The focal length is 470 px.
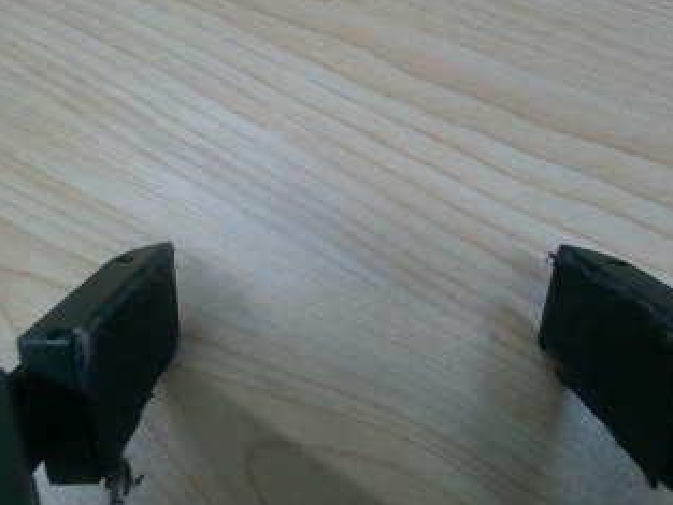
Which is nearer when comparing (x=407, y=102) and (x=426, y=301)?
(x=426, y=301)

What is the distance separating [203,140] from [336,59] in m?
0.049

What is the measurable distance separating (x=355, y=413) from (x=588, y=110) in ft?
0.355

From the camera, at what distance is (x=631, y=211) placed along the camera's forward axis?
4.76 inches

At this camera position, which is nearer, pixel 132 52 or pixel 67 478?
pixel 67 478

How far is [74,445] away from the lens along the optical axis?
0.197 feet

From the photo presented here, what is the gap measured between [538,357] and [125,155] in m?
0.112

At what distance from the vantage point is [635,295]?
71 mm

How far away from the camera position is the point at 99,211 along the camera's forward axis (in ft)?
0.372

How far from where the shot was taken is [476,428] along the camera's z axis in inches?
3.71

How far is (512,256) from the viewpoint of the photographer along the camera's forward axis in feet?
0.371

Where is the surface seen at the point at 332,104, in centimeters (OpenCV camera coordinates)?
(-0.1, -4.2, 13.3)

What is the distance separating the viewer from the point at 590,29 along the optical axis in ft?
0.503

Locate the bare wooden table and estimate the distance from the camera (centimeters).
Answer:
[342,123], 13.0 centimeters

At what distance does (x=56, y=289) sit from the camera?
10.3 cm

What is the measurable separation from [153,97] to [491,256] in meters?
0.102

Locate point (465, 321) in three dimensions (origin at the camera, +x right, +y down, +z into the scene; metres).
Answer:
(0.028, 0.015, 0.105)

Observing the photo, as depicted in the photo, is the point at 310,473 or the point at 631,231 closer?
the point at 310,473
